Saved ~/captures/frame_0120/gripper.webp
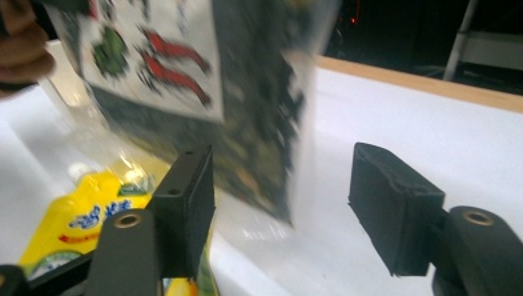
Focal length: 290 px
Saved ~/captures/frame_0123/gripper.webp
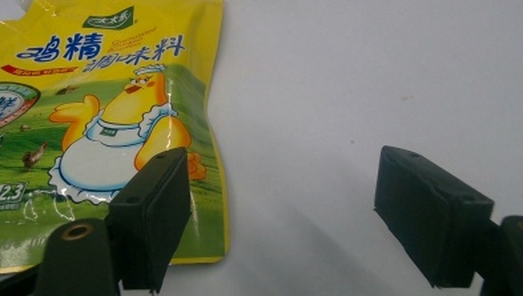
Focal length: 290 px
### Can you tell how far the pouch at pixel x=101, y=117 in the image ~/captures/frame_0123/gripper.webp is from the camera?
13.0 cm

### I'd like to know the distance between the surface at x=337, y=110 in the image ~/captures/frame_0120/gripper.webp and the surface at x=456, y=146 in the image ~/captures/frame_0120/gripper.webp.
13.0 cm

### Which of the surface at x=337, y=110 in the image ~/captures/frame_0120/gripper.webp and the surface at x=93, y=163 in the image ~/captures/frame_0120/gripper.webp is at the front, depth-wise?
the surface at x=93, y=163 in the image ~/captures/frame_0120/gripper.webp

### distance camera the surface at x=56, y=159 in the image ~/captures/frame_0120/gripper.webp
31.7 cm

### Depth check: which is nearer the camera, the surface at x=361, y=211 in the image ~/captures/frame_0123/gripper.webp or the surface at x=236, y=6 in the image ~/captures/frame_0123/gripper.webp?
the surface at x=361, y=211 in the image ~/captures/frame_0123/gripper.webp

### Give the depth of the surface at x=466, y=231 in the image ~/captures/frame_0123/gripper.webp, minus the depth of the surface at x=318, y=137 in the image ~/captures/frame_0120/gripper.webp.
-25.1 cm

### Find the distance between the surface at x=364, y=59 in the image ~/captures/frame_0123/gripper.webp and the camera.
19.0 cm

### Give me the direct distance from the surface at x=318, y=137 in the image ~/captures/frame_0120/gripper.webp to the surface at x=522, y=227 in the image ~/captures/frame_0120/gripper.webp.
17.8 cm

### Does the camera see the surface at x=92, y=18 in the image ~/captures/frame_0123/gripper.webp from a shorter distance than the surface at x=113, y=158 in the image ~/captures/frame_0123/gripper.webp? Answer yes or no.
no

